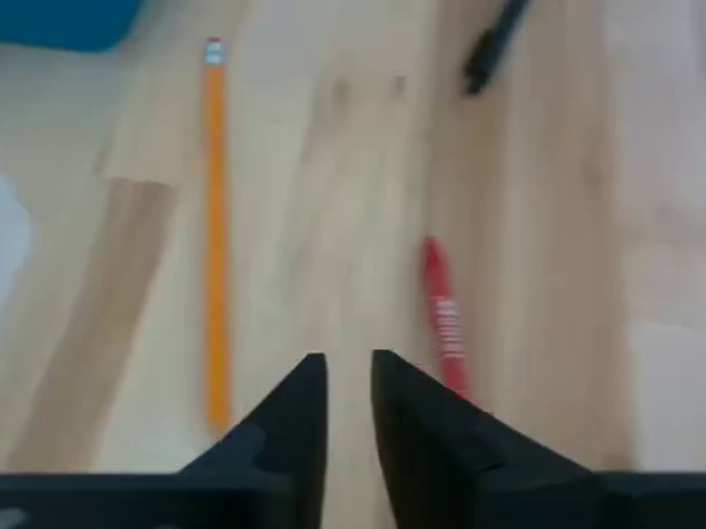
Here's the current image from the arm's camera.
Query: would 11 cm of forward travel leave the gripper short of the red crayon at [444, 314]
(yes/no)
Result: no
Query: Approach-axis distance from fingertips to the pencil at [217, 213], please.
Result: 10.1 cm more.
Query: Does the pencil at [217, 213] sit on the left-hand side of the gripper in this picture? (yes/no)
Result: yes
Query: Compute the lateral displacement of the red crayon at [444, 314] from the center of the fingertips.
Result: Best guess: 4.2 cm to the right.
Query: Report the depth value at the blue bin at [64, 24].
Result: Looks like 22.6 cm.
Query: Do I correct left or right to get aligned with the blue bin at [64, 24]?
Result: From what I can see, left.
